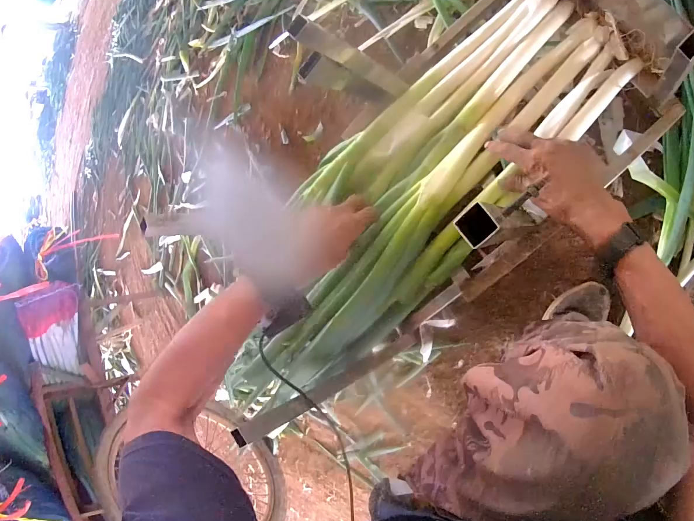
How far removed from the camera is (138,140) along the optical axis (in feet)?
5.130

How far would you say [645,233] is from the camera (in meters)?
0.473

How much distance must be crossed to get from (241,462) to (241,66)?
154.2 cm

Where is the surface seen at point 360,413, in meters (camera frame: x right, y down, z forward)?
(0.030, 0.395, 0.872)

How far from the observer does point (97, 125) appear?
6.758 ft

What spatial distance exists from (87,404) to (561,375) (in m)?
1.491

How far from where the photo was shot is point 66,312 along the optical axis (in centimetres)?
92.0

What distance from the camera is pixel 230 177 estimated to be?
1.108m

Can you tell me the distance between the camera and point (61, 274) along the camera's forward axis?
3.441 ft

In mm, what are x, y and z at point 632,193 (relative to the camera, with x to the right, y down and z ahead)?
(501, -121, 479)

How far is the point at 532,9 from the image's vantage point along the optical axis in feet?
1.180

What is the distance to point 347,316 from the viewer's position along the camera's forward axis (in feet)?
1.648

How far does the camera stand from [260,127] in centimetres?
101.2

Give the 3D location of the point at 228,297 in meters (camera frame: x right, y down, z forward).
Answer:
(-0.129, 0.040, 0.374)

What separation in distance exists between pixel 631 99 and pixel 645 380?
24.28 inches

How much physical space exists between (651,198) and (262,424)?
2.370 ft

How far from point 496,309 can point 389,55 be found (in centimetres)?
66.0

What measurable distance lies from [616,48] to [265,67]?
3.158ft
